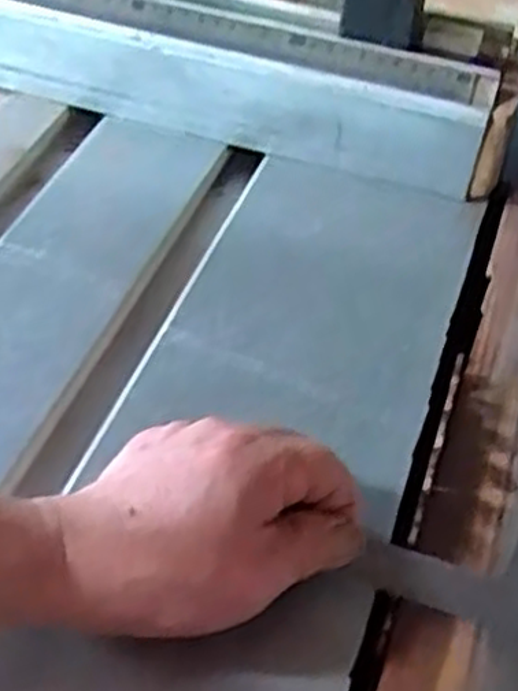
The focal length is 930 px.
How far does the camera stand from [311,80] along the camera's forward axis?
57.4 centimetres

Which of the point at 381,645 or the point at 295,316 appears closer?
the point at 381,645

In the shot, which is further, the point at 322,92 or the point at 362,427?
the point at 322,92

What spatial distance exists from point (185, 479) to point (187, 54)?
0.348 meters

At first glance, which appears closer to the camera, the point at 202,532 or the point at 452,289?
the point at 202,532

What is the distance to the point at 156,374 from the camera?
45.7cm

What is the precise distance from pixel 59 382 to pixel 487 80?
1.006 ft

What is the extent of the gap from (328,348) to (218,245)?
102mm

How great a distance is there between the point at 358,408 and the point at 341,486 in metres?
0.099

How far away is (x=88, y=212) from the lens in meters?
0.555

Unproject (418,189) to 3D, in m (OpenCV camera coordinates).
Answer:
(0.098, -0.094, 0.591)

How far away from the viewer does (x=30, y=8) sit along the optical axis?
0.607 meters

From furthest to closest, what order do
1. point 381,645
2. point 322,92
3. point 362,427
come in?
point 322,92
point 362,427
point 381,645

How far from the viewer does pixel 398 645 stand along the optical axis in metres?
0.353

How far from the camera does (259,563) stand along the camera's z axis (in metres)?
0.326

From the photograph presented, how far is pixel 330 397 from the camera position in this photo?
1.511 ft

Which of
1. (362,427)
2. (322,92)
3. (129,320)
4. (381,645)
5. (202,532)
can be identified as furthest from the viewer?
(322,92)

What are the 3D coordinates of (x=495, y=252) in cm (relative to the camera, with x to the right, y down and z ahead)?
(13.6, -5.2, 55.0)

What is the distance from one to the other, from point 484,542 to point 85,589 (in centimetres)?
17.8

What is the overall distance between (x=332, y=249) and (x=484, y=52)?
0.504 ft

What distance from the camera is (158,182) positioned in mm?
577

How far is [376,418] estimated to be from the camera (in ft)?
1.483

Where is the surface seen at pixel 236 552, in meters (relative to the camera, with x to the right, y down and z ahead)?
(-0.008, 0.072, 0.317)
